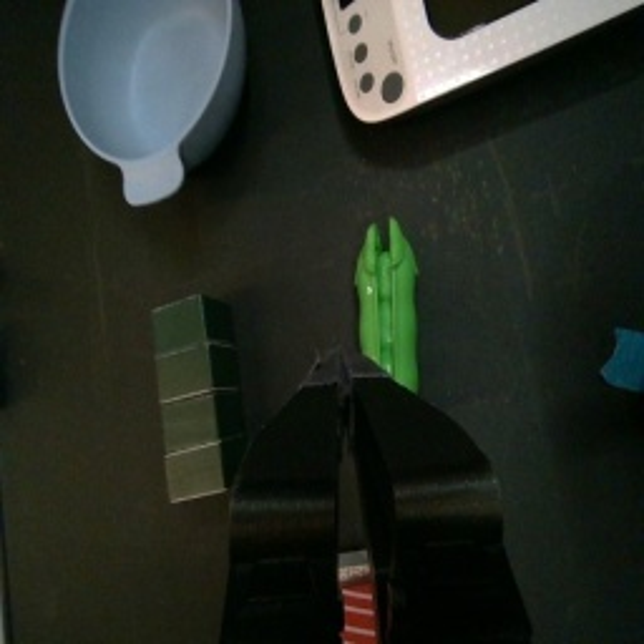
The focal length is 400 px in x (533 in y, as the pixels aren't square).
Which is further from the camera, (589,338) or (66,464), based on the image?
(66,464)

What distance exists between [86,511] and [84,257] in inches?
5.55

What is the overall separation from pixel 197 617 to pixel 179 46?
11.79 inches

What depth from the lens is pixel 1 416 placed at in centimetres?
30.4

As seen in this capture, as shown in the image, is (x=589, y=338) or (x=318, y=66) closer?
(x=589, y=338)

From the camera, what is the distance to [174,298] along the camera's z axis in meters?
0.280

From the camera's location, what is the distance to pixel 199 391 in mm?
231

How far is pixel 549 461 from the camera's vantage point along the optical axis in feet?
0.722

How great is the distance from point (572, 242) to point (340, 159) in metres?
0.145

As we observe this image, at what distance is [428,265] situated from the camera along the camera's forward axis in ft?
0.801

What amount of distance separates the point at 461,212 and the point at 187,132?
16.7 cm

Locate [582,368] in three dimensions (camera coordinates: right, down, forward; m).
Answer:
(0.146, 0.020, 0.221)

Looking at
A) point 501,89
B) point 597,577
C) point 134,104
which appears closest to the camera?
point 597,577

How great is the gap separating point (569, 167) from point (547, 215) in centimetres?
2.5

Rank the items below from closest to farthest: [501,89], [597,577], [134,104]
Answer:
[597,577], [501,89], [134,104]

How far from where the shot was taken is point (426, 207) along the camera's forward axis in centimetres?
24.8

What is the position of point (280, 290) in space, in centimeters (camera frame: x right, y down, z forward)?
(-2.9, -1.5, 26.4)

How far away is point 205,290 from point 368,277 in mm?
119

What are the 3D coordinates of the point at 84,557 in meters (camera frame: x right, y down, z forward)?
(-0.171, 0.127, 0.278)

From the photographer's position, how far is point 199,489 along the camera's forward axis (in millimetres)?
226

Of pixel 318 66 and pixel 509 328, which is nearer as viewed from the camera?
pixel 509 328

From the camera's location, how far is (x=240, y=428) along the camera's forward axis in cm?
25.3

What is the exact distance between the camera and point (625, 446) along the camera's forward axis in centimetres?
21.3
